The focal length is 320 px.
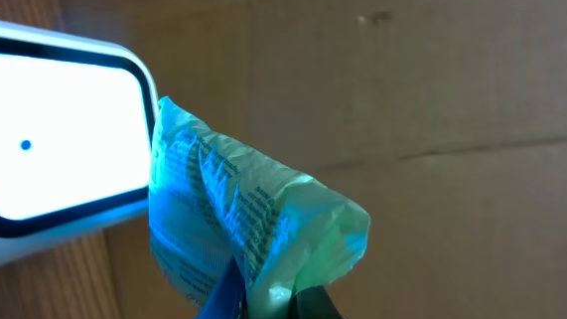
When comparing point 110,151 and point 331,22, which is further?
point 331,22

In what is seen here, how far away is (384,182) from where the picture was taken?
228 millimetres

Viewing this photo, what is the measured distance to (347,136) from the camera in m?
0.227

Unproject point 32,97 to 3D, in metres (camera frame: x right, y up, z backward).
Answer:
(-0.098, 0.024, -0.120)

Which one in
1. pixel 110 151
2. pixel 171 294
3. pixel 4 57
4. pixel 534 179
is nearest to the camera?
pixel 4 57

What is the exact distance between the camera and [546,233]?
222mm

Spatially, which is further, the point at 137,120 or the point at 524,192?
the point at 524,192

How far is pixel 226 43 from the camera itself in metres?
0.230

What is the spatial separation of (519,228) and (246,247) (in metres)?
0.222

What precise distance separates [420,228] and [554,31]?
0.153m

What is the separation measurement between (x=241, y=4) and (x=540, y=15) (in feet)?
0.646

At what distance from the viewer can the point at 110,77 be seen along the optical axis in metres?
0.150

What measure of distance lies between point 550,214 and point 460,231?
0.190ft

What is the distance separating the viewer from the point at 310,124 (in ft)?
0.752

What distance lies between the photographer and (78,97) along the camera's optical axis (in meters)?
0.136

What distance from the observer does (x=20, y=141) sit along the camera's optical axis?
11.5 cm

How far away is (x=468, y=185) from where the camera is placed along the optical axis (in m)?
0.223

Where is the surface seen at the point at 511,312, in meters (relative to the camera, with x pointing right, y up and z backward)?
(0.155, -0.104, -0.228)

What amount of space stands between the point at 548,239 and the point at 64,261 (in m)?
0.324

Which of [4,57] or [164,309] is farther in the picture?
[164,309]

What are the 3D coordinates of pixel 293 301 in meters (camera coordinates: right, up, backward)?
(0.002, -0.031, -0.072)

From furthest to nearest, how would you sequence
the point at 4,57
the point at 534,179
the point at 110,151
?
the point at 534,179 > the point at 110,151 > the point at 4,57

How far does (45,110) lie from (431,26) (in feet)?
0.742
